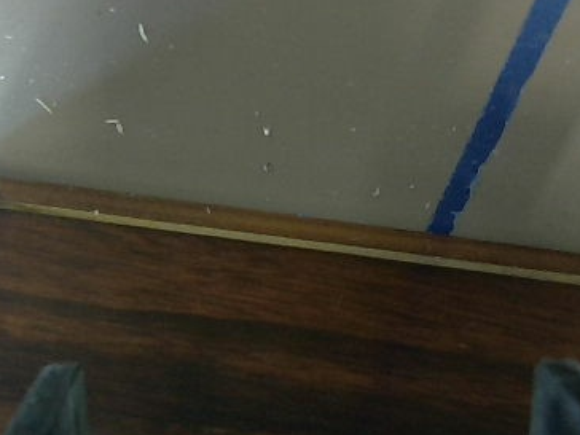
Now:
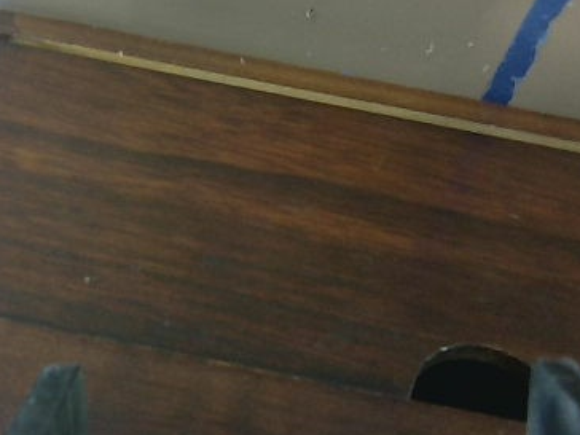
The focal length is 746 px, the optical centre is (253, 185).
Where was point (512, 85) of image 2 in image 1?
[452, 218]
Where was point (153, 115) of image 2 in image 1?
[130, 271]
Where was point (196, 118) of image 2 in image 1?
[169, 271]
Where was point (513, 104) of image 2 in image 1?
[454, 234]
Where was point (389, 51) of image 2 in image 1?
[340, 195]
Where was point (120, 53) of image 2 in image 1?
[95, 211]
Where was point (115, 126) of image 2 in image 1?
[95, 286]
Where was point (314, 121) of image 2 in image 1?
[277, 266]
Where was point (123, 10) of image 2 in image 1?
[96, 170]
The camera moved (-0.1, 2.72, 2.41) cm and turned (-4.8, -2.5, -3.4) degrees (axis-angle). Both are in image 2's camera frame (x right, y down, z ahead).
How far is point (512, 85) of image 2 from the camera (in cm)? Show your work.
Same point in image 1: (452, 218)
Lens distortion: small
With the camera's turn undone = (452, 218) rotated by (4.8, 2.5, 3.4) degrees = (487, 168)
Parallax in y = 168 - 85 = 83 px
Pixels from centre = 168 - 185 = -17 px
Depth = (focal length * move down - pixels from centre * move ahead) / parallax = (746 * 2.72 - (-17) * 2.41) / 83 = (2029.12 - (-40.97)) / 83 = 2070.09 / 83 = 24.9 cm
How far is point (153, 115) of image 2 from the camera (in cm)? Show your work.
Same point in image 1: (130, 271)
Lens distortion: small
With the camera's turn undone = (130, 271) rotated by (4.8, 2.5, 3.4) degrees = (161, 201)
Parallax in y = 201 - 115 = 86 px
Pixels from centre = 201 - 185 = 16 px
Depth = (focal length * move down - pixels from centre * move ahead) / parallax = (746 * 2.72 - 16 * 2.41) / 86 = (2029.12 - 38.56) / 86 = 1990.56 / 86 = 23.1 cm
